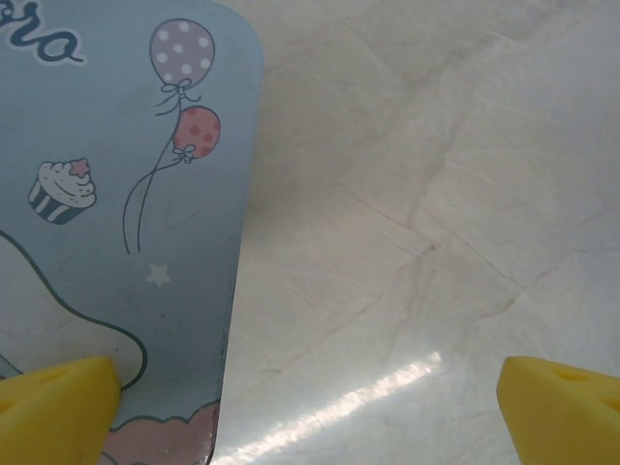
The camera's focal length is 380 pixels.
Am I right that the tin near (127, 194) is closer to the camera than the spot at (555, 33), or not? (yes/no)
yes
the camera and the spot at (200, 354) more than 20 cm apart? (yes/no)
no
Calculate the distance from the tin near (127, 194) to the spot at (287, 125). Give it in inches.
3.5 in
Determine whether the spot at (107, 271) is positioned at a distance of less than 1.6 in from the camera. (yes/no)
no
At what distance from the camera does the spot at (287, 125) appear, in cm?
17.5 cm
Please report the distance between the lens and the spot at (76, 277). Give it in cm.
9.7 cm
